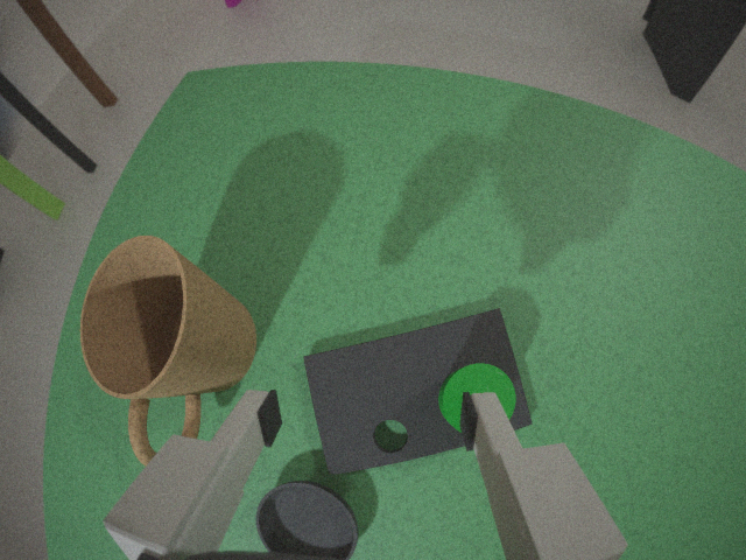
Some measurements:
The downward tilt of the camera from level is 71°.
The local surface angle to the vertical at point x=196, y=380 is 4°.
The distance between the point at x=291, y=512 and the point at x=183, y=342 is 12.2 cm.
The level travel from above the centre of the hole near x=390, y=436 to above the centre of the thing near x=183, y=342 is 12.8 cm.
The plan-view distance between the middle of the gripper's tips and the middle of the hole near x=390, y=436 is 1.9 cm.
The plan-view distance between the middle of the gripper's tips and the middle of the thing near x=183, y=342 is 11.8 cm.
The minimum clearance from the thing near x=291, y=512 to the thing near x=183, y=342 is 4.7 cm.
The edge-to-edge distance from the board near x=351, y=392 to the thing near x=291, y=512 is 0.7 cm.
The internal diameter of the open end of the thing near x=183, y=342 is 7.4 cm.
